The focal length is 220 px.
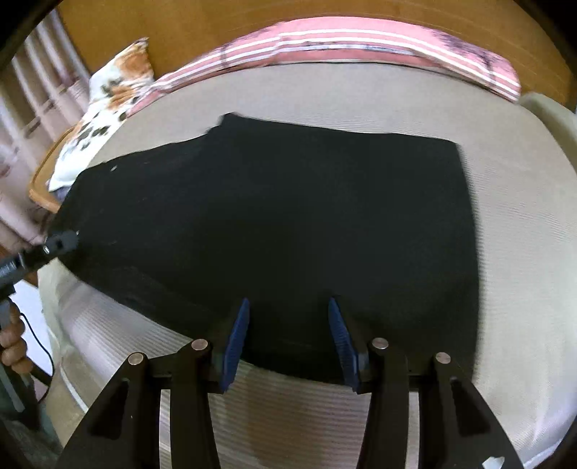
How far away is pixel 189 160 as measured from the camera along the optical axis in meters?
0.224

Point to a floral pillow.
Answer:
(108, 97)

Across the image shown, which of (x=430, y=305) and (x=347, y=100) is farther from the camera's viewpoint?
(x=347, y=100)

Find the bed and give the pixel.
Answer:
(522, 224)

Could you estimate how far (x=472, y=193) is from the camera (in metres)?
0.140

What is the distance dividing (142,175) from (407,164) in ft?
0.990

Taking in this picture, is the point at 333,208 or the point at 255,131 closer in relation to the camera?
the point at 333,208

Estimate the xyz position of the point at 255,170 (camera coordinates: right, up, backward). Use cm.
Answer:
(-2.9, 6.7, -19.2)

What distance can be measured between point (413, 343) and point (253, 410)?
0.099 metres

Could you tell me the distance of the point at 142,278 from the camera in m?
0.161

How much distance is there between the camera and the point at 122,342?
0.441 ft

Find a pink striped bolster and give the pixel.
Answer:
[360,43]

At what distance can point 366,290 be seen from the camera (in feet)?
0.407

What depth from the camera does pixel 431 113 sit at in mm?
203

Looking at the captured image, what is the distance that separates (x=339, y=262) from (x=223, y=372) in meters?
0.095

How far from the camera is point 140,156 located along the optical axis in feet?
0.862

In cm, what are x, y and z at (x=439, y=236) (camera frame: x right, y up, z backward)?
(10.5, 0.6, -12.8)

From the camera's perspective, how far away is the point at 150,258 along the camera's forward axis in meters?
0.170

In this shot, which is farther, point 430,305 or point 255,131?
point 255,131

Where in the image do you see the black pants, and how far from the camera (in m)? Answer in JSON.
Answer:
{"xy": [288, 224], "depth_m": 0.157}

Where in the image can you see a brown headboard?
[180,32]

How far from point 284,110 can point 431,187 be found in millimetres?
203
